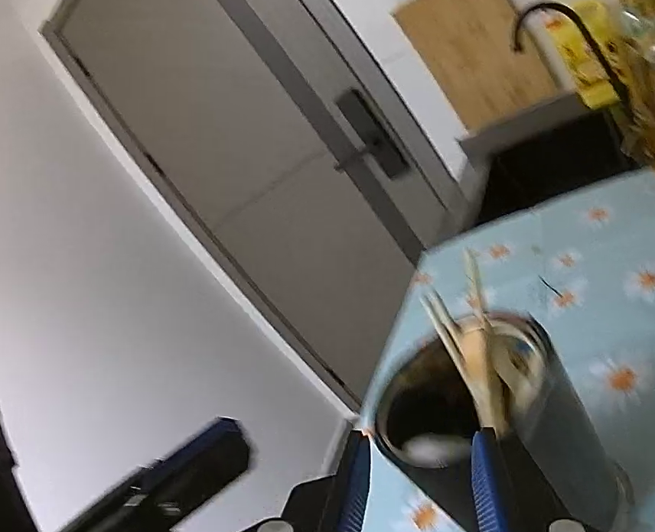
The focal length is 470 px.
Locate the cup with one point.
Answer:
(523, 426)

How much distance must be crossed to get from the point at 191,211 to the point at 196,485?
1606 millimetres

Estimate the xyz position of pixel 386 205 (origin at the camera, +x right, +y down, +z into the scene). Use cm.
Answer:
(16.9, -17.8, 137.7)

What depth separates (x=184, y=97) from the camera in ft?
4.61

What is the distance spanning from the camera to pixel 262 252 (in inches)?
65.53

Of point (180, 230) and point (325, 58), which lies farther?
point (180, 230)

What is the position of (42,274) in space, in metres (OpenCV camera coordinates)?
(-0.901, -0.005, 1.278)

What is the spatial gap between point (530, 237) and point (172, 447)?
1.29 metres

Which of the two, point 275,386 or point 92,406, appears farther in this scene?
point 275,386

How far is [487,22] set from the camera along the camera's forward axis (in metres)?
0.94

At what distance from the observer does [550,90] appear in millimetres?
966

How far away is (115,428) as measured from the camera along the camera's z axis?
129.1 centimetres

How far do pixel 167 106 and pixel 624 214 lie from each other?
54.48 inches

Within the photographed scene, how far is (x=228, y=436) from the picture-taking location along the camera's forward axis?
0.544 feet

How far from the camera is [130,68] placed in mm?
1400

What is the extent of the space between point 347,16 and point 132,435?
1.34m

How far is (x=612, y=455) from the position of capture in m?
0.28

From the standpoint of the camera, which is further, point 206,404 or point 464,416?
point 206,404
